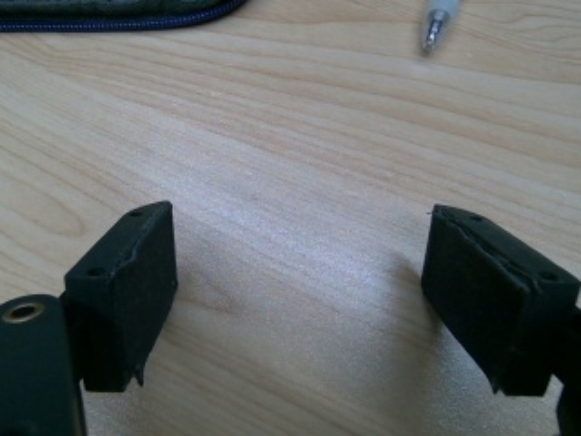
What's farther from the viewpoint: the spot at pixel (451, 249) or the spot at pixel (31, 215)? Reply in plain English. The spot at pixel (31, 215), it's more distant.
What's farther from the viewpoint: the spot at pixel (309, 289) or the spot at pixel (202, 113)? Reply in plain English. The spot at pixel (202, 113), it's more distant.
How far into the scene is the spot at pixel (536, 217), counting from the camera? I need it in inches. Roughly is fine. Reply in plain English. 5 inches from the camera.
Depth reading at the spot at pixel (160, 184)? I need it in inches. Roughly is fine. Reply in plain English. Looks like 5 inches.
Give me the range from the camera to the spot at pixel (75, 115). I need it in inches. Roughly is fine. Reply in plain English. Roughly 5 inches.
